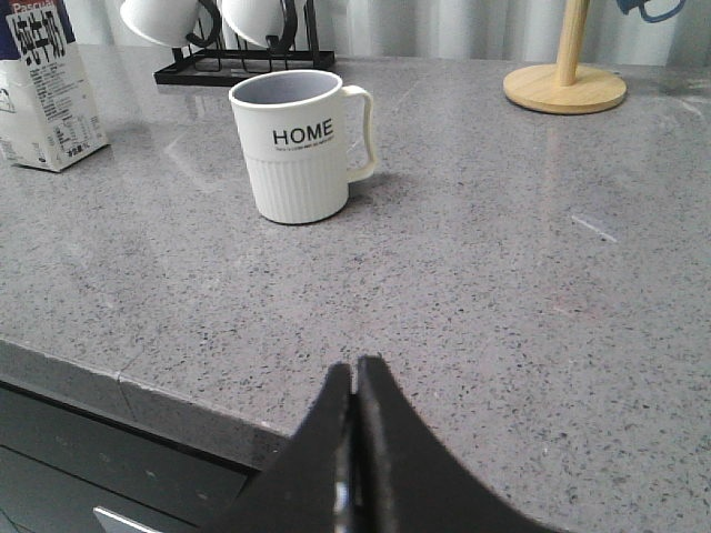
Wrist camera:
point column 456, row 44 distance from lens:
76.8 cm
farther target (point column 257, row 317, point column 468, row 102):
Point column 468, row 102
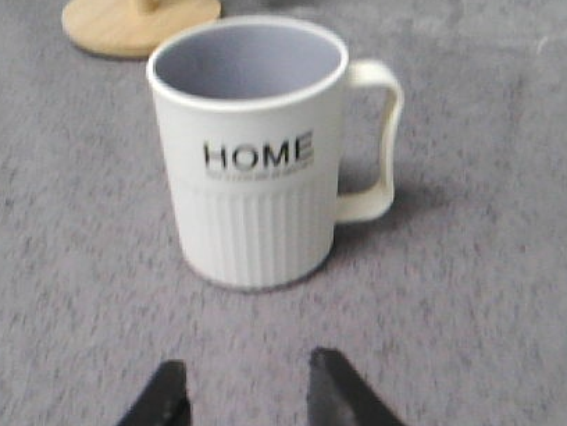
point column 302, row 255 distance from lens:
31.0 cm
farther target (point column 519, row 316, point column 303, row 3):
Point column 303, row 3
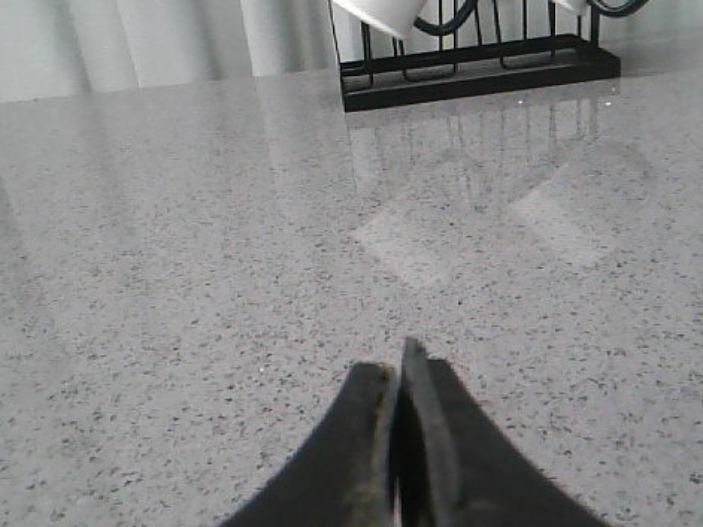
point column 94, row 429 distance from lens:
25.7 cm
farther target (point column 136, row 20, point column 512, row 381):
Point column 136, row 20
